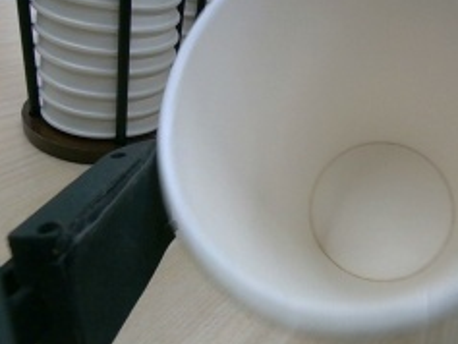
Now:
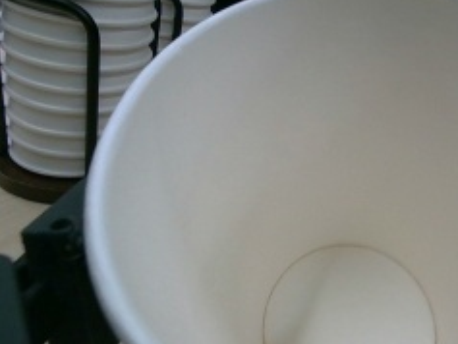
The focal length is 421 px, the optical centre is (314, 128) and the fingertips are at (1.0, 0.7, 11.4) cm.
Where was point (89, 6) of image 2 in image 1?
out of view
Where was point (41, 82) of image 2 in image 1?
[73, 42]
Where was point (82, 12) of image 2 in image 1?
out of view
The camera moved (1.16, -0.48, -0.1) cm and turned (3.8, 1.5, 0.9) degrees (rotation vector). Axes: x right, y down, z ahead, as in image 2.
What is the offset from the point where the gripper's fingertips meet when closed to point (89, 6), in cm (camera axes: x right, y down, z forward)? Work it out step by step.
Match in image 1: out of view, so can't triangulate
Depth ≈ 23.2 cm
Right of the camera = (x - centre x) × depth / focal length = (89 - 314) × 23.2 / 421 = -12.4 cm
Down from the camera = (y - centre y) × depth / focal length = (6 - 128) × 23.2 / 421 = -6.7 cm
From the fingertips = (right, down, depth) - fingertips = (-12.4, -6.7, 23.2) - (1.0, 0.7, 11.4) = (-13.4, -7.4, 11.8) cm
If I closed now, would that point be between the fingertips? no
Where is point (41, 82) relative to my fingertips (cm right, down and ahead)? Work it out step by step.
Match in image 1: (73, 42)
Lens distortion: small
Without the rotation = (73, 42) rotated by (-3.8, -1.5, -0.9) degrees = (60, 74)
Parallax in x = 60 - 41 = 19 px
Pixels from centre = 60 - 314 = -254 px
Depth = (focal length × move right - pixels from centre × move ahead) / parallax = (421 × 1.16 - (-254) × (-0.1)) / 19 = (488.36 - 25.4) / 19 = 462.96 / 19 = 24.4 cm
Right of the camera ≈ -16.0 cm
Down from the camera ≈ -2.7 cm
From the fingertips = (right, down, depth) - fingertips = (-16.0, -2.7, 24.4) - (1.0, 0.7, 11.4) = (-17.0, -3.4, 13.0) cm
If I closed now, would that point be between the fingertips? no
